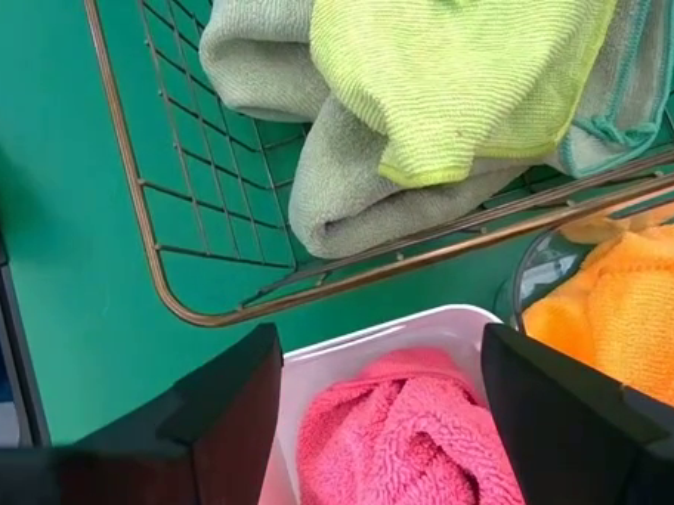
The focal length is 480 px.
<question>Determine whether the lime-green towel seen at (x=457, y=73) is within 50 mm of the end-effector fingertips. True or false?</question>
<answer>false</answer>
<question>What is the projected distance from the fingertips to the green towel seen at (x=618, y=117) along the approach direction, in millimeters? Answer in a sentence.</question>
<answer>Looking down the gripper's axis, the fingertips are behind the green towel seen at (x=618, y=117) by 173 mm.</answer>
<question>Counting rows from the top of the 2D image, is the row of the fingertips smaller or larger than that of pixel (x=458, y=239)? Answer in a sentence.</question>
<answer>The row number is larger for the fingertips.</answer>
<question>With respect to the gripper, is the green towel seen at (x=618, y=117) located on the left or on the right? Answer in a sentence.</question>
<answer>The green towel seen at (x=618, y=117) lies to the gripper's right.</answer>
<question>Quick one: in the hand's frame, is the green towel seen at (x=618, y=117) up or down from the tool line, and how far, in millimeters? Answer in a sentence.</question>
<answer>From the hand camera's perspective, the green towel seen at (x=618, y=117) is offset from the gripper centerline by 41 mm up.</answer>
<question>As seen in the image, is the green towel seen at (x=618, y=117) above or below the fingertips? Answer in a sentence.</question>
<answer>In the image, the green towel seen at (x=618, y=117) is above the fingertips.</answer>
